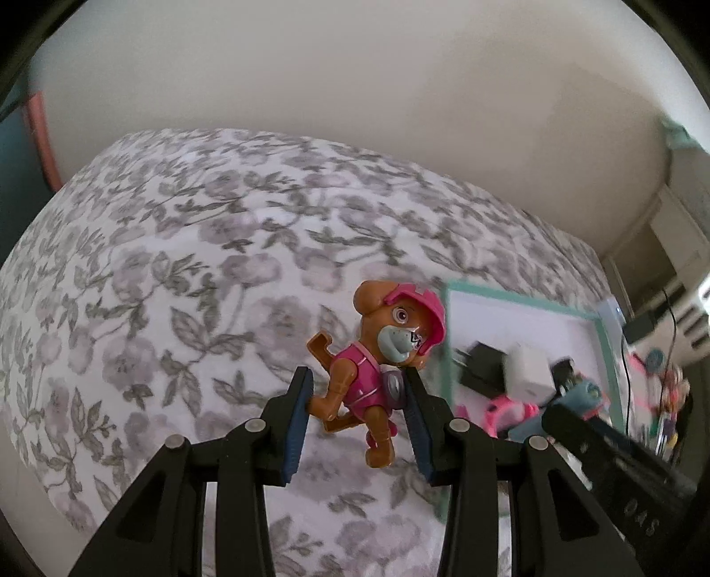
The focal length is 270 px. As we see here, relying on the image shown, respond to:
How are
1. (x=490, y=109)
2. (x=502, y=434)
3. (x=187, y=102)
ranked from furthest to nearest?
1. (x=187, y=102)
2. (x=490, y=109)
3. (x=502, y=434)

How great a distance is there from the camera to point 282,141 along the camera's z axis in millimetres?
429

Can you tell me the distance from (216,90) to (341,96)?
11.14 inches

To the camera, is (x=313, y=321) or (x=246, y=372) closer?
(x=246, y=372)

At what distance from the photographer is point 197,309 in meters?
0.236

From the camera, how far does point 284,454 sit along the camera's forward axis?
68 mm

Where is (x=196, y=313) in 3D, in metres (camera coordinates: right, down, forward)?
(-0.154, 0.008, 0.235)

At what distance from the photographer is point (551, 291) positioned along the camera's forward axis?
33.6 cm

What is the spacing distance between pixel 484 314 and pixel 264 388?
9.58 inches

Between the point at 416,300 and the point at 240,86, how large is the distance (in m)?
0.587

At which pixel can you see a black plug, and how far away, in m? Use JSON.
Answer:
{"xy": [482, 371], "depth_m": 0.221}

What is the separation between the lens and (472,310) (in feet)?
0.940

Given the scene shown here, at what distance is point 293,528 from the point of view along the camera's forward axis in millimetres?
154

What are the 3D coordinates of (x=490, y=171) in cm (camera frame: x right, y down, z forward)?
(27.0, -26.7, 44.8)

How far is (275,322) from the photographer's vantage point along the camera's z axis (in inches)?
9.66

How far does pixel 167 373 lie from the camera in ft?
0.651

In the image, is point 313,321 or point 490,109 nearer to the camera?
point 313,321

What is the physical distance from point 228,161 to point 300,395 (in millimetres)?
437
